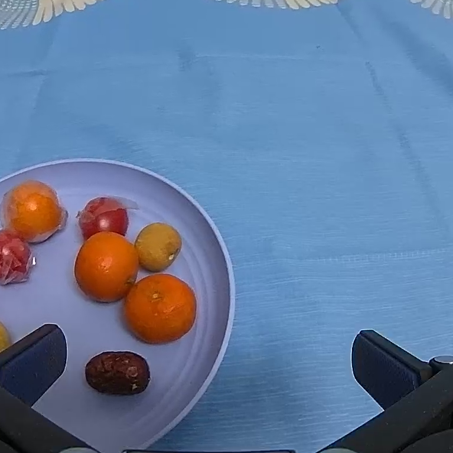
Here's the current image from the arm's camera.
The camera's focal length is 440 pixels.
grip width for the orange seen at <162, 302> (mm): 36
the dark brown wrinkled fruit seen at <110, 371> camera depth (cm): 20.1
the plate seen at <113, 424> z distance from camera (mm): 199
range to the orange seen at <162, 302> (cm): 21.4
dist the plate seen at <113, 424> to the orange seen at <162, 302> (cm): 6.7
